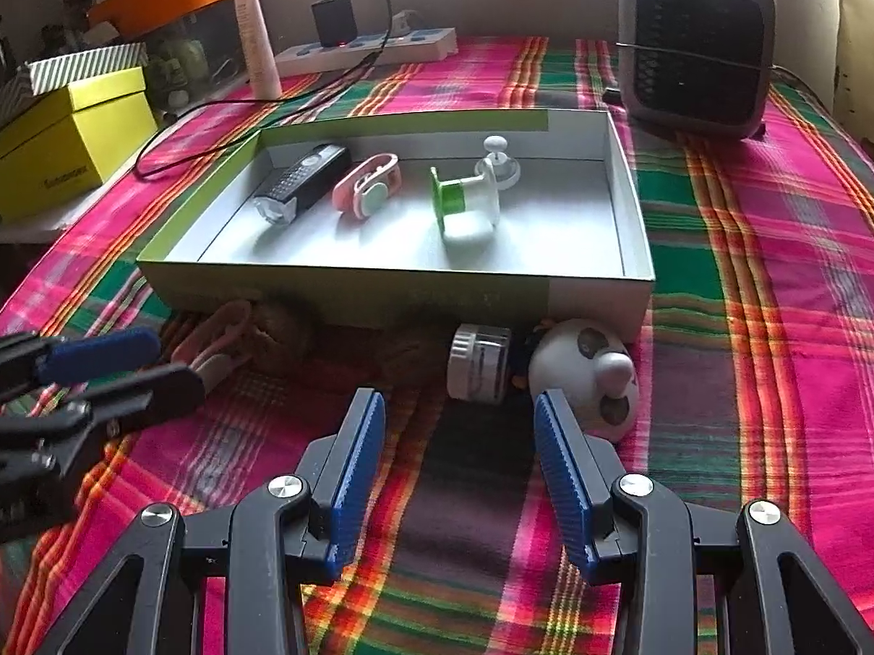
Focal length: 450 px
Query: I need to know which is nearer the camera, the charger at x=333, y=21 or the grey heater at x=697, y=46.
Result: The grey heater.
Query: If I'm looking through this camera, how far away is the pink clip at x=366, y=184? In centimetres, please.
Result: 23.8 cm.
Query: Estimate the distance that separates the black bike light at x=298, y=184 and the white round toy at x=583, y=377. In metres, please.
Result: 0.188 m.
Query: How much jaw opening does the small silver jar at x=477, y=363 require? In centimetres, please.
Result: 2.0 cm.
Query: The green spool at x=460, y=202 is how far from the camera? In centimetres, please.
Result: 21.1 cm.
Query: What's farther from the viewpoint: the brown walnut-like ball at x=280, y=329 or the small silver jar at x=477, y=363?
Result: The brown walnut-like ball.
